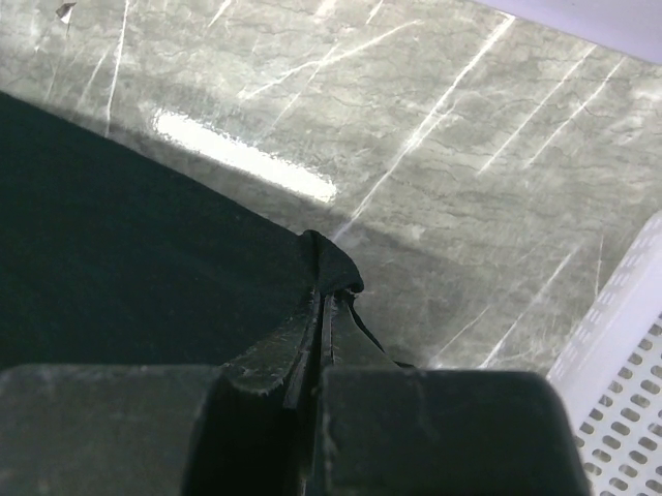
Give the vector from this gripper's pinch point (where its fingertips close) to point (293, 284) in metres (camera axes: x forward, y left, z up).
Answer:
(0.089, 0.021, -0.004)

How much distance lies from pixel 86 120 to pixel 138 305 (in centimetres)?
13.4

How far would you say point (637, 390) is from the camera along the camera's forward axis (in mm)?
224

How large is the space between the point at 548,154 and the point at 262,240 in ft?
0.564

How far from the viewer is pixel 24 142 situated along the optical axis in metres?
0.278

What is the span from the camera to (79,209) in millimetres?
266

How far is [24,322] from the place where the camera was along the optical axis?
0.275 metres

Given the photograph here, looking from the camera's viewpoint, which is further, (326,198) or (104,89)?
(104,89)

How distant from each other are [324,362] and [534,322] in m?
0.192

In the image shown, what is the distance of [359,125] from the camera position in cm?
24.5

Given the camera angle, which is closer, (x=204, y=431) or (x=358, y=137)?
(x=204, y=431)

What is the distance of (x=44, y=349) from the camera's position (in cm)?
27.4

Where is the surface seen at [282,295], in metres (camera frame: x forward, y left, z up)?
(0.241, 0.033, -0.029)

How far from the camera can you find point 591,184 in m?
0.224

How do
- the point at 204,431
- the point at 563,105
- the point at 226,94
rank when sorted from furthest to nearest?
the point at 226,94
the point at 563,105
the point at 204,431

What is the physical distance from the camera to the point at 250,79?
0.255m

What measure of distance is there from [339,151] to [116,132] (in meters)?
0.156

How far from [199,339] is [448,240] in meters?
0.167

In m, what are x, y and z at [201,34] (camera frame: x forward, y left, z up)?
(0.259, 0.088, 0.136)

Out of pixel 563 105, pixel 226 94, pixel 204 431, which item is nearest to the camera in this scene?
pixel 204 431

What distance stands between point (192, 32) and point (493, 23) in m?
0.185

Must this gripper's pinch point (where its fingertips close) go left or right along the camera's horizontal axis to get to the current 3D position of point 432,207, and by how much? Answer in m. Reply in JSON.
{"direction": "right", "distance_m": 0.061}

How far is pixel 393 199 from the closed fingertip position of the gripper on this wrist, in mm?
112

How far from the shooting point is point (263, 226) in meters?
0.252

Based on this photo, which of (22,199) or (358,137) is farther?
(22,199)

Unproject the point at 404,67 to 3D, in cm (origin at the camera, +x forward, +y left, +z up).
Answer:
(23.8, -3.9, 10.5)

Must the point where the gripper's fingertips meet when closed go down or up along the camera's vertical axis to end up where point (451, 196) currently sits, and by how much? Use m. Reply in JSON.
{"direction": "up", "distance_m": 0.047}
